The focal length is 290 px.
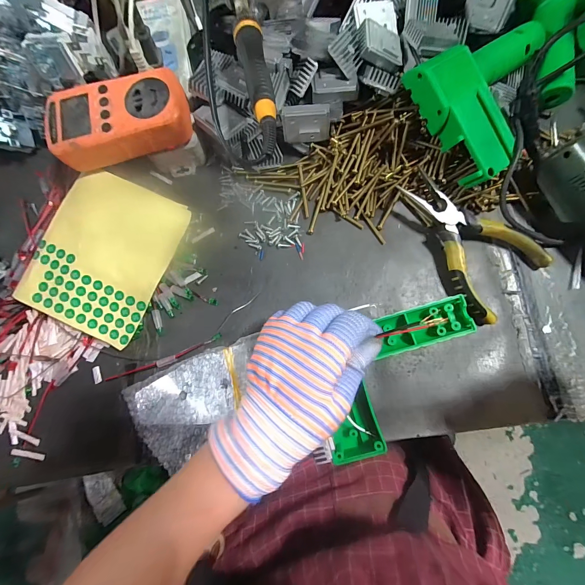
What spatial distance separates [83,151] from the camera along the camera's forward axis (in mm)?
268

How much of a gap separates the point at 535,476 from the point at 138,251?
1.278 m

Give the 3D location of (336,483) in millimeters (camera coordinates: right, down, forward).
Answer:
(48, 205, 313)

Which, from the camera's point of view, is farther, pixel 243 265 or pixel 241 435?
pixel 243 265

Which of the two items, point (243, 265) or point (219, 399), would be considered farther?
point (243, 265)

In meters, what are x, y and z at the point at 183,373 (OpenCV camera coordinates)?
(-0.101, 0.075, 0.269)

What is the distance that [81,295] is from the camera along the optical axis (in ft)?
0.944

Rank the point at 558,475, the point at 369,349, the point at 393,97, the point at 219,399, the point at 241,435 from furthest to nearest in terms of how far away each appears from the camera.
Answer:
the point at 558,475, the point at 393,97, the point at 219,399, the point at 369,349, the point at 241,435

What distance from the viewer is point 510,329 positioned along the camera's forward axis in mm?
276

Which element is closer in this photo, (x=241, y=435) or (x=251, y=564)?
(x=241, y=435)

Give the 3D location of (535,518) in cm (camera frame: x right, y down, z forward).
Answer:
(74.7, 69.7, 90.0)

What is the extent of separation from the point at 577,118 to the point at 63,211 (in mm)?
552

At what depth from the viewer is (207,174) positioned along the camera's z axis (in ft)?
1.051

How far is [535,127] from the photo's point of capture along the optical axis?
10.27 inches

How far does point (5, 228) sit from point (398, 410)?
47.6cm

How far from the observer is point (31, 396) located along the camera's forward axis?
0.965 ft

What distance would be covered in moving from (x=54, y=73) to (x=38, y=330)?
0.246 meters

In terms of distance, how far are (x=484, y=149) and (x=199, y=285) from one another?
289 millimetres

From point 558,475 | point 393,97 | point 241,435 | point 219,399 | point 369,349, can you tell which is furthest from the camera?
point 558,475

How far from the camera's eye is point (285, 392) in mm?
188

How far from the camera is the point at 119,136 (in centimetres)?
26.3

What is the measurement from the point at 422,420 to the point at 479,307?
0.377 ft

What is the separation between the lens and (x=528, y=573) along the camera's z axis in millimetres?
881
